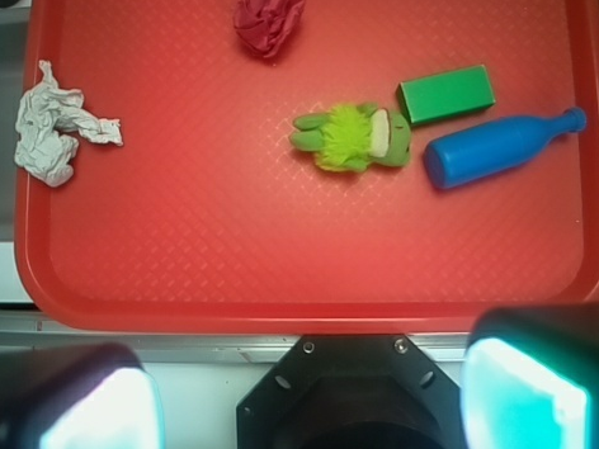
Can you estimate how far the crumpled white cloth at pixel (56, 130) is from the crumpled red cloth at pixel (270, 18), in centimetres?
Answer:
About 15.6 cm
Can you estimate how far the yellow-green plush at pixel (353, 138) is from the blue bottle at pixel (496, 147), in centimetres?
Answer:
About 9.2 cm
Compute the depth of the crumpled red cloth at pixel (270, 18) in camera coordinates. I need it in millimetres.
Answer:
About 250 mm
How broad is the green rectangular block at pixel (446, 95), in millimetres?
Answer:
About 30 mm
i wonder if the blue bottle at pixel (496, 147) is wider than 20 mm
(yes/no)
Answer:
Yes
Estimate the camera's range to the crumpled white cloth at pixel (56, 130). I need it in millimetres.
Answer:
About 264 mm
